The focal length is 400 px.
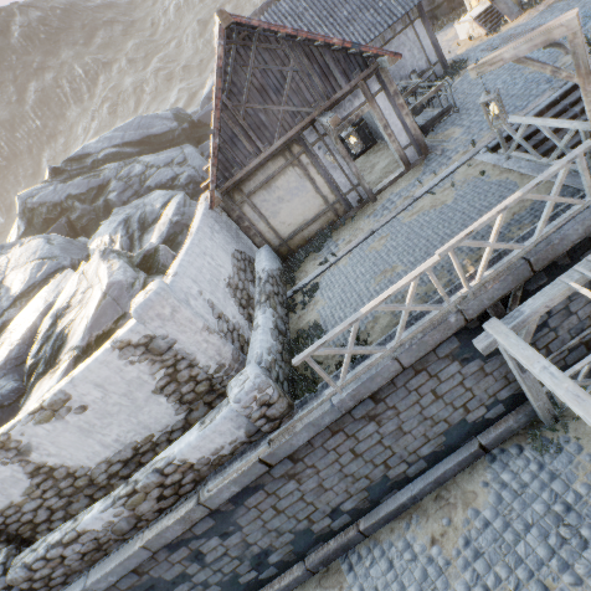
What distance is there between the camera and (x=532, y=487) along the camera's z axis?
7182 mm

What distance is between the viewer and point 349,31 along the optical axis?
14.1 meters

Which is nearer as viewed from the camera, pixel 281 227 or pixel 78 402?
pixel 78 402

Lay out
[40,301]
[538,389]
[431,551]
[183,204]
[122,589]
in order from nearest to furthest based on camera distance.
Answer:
1. [538,389]
2. [431,551]
3. [122,589]
4. [40,301]
5. [183,204]

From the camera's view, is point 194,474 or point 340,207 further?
point 340,207

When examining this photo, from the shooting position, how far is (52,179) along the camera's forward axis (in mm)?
27040

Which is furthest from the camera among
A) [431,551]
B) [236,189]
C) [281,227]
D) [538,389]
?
[281,227]

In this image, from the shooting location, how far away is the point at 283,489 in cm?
814

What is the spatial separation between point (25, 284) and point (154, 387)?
1360 centimetres

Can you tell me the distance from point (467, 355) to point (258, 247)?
694cm

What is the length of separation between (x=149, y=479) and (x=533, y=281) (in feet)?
26.3

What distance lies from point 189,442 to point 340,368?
309 centimetres

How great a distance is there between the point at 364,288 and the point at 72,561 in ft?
26.3

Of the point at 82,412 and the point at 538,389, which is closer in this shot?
the point at 538,389

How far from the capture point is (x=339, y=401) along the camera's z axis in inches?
285

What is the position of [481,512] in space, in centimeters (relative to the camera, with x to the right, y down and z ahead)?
(360, 417, 748)

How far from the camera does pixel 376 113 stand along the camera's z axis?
10.8 m

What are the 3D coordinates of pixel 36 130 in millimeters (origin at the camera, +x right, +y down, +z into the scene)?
(-49751, -32051, 81111)

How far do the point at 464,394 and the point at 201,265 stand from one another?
20.4 ft

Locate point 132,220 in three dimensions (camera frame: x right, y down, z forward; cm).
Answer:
(-822, -386, 2101)

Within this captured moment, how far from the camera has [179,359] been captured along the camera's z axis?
7.74m

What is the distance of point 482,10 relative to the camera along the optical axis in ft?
53.3

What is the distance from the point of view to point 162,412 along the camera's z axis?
27.1 feet
